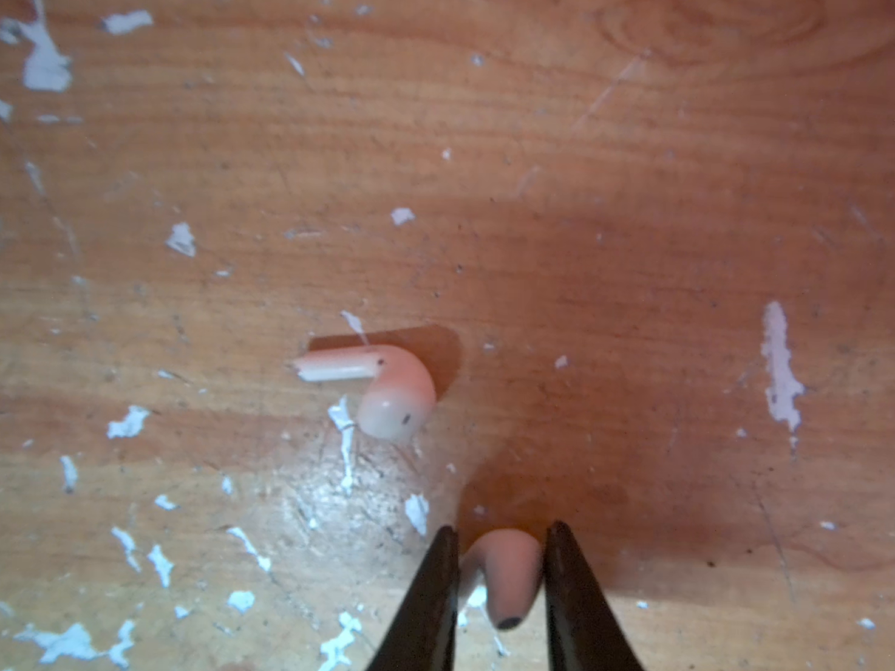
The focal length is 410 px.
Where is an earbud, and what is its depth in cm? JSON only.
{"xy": [503, 555], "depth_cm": 9.3}
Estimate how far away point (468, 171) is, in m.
0.091
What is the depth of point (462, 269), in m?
0.093
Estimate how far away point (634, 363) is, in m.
0.096
